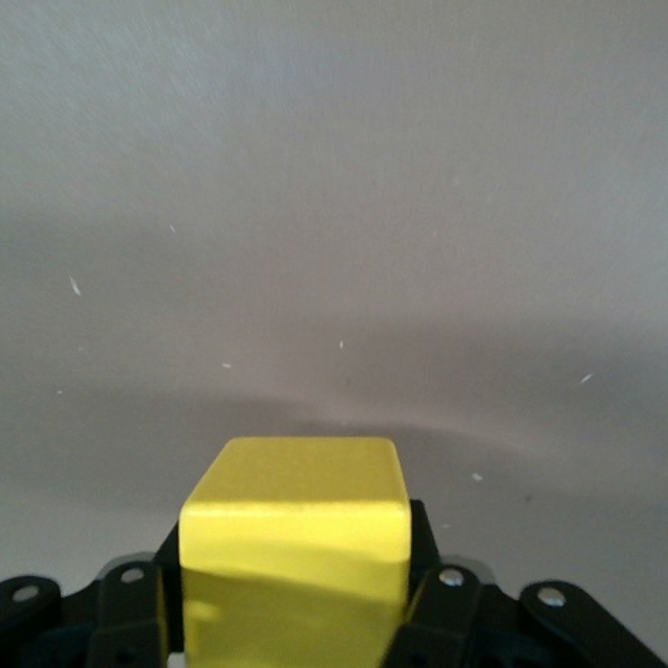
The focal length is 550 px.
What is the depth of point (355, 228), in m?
0.192
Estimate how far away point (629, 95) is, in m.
0.179
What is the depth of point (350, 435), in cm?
21.1
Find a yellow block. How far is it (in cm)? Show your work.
Pixel: (297, 537)
Opposite edges: (180, 552), (408, 552)
Apparent span = 408 - 180 = 228 px
Real span: about 5.1 cm
Distance from the camera = focal length * real span / apparent span = 550 * 5.1 / 228 = 12.3 cm
